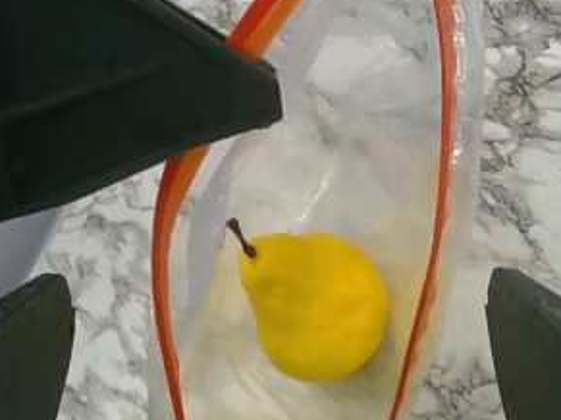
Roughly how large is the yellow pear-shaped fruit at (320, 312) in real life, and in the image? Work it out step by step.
Actual size ~ 7.2 cm
Opposite edges: (302, 235), (336, 377)
Apparent size = sqrt((336 - 302)**2 + (377 - 235)**2) = 146 px
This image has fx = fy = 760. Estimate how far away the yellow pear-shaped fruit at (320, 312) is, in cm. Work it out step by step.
Distance = focal length * actual size / apparent size = 760 * 7.2 / 146 = 37.5 cm
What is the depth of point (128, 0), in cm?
17.5
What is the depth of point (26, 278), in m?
0.655
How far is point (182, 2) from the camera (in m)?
0.609
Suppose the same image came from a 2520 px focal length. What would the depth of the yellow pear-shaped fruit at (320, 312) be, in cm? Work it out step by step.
Distance = focal length * actual size / apparent size = 2520 * 7.2 / 146 = 124.3 cm
